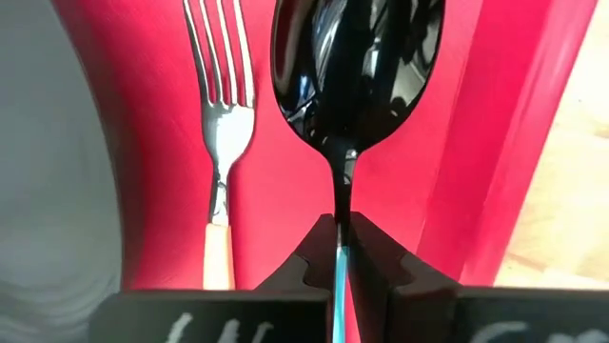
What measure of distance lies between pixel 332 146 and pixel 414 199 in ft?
0.14

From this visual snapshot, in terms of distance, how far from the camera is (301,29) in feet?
0.25

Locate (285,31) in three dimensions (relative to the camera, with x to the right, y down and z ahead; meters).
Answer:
(-0.005, -0.036, 0.078)

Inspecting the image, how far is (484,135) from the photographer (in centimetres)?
8.9

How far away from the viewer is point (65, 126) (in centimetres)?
14.2

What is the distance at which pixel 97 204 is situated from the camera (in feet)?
0.49

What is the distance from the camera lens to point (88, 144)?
0.463 ft

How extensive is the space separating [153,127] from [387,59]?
0.338 feet

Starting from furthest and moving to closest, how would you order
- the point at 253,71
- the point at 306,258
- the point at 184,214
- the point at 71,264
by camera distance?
the point at 71,264 > the point at 184,214 > the point at 253,71 > the point at 306,258

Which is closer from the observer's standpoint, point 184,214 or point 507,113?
point 507,113

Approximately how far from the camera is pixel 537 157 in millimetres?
83

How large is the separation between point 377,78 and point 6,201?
0.688ft

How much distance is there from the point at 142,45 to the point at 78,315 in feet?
0.48

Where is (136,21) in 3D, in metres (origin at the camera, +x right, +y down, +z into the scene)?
(-0.068, -0.060, 0.121)

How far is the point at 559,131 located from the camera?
3.75 inches

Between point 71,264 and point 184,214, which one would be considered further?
point 71,264

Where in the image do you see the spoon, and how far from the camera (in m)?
[354,67], 0.077 m

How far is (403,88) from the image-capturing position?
3.11 inches
